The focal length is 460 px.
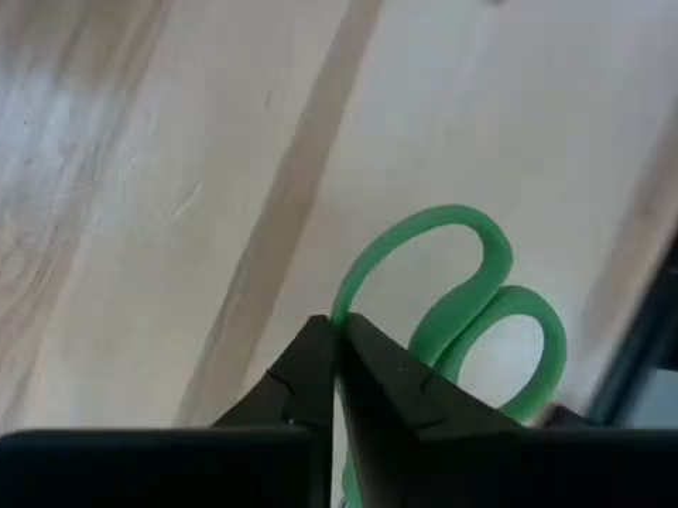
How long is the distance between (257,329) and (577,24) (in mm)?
142

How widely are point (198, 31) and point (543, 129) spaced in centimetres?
11.3

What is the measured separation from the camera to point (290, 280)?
140 millimetres

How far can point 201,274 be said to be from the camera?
13.2cm

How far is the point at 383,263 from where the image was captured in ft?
0.485

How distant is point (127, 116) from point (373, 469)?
0.107m

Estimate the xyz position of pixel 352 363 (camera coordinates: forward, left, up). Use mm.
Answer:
(85, -2, -20)

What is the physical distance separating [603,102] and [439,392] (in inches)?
5.48

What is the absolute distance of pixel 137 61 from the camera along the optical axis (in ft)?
0.391

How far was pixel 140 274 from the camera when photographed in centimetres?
12.7

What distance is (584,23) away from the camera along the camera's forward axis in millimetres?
156

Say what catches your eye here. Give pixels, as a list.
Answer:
- green-handled scissors (452, 305)

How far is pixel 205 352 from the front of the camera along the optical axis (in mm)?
135

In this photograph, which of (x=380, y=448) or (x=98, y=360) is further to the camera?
(x=98, y=360)

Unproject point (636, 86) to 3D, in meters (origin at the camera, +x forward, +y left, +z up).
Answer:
(0.165, -0.101, 0.057)

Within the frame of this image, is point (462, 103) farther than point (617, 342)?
No

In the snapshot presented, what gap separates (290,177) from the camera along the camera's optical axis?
0.135 metres
